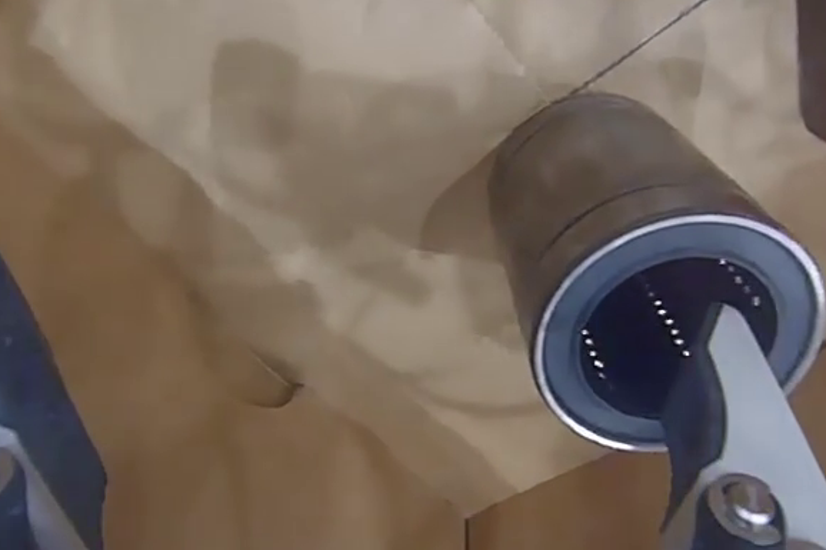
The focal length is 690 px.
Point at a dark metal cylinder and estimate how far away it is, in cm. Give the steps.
Position in the image: (626, 237)
Edge pixels: (519, 317), (757, 204)
Size in pixels = sqrt((757 - 519)^2 + (317 - 204)^2) = 263 px
Real size ≈ 4.5 cm
Depth = focal length * real size / size in pixels = 690 * 4.5 / 263 = 11.8 cm
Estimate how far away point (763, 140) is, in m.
0.170
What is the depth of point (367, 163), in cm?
18.1
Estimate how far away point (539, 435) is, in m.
0.233
